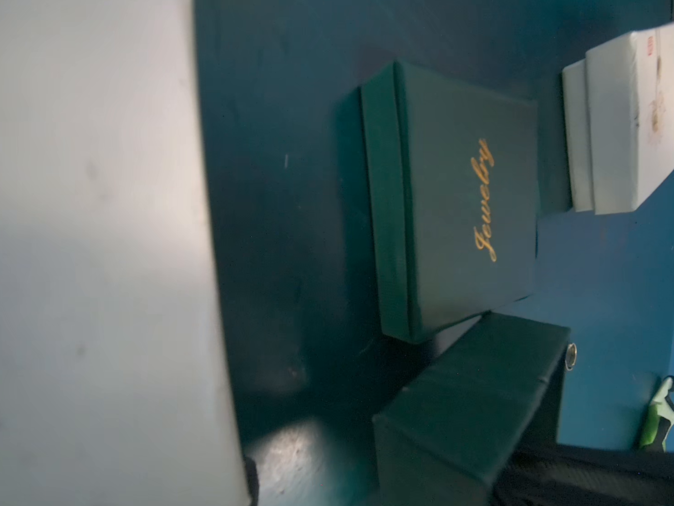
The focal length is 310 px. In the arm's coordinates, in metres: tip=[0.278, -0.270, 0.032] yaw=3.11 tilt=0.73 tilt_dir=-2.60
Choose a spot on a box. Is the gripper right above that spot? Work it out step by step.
Box: at (449, 134)
Spot straight below the gripper: (362, 452)
Error right in the picture ≈ 0.030 m
Error up in the picture ≈ 0.093 m
Picture right, in the arm's axes = (cos(yaw), sin(yaw)) = (cos(3.11), sin(3.11)) = (-1.000, 0.032)
Picture up, in the arm's axes = (-sin(yaw), cos(yaw)) = (-0.032, -1.000)
Move = error right × picture right + error up × picture up = 0.030 × (-1.000, 0.032) + 0.093 × (-0.032, -1.000) = (-0.033, -0.092) m
Target = tip + move = (0.278, -0.270) + (-0.033, -0.092) = (0.245, -0.362) m
Length of the move = √((-0.033)² + (-0.092)²) = 0.098 m
Lined up (within 0.02 m)? 0.098 ≥ 0.02, so no
